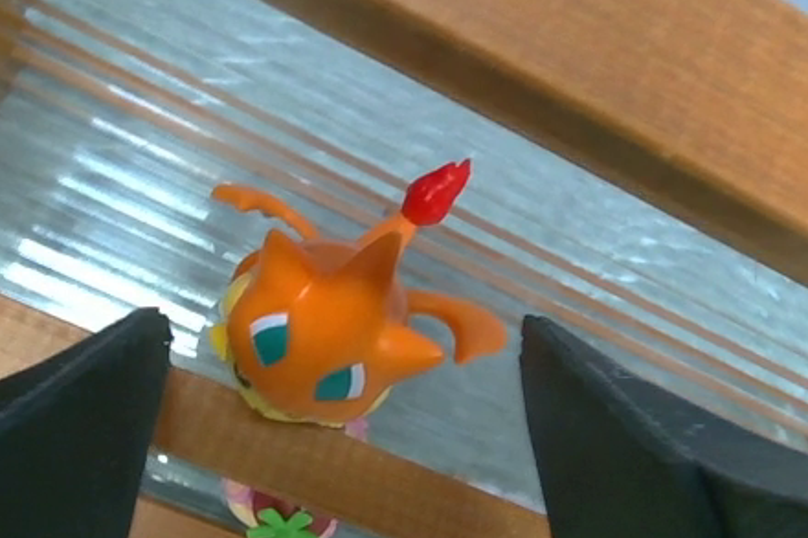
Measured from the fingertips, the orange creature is 1.3 centimetres away.
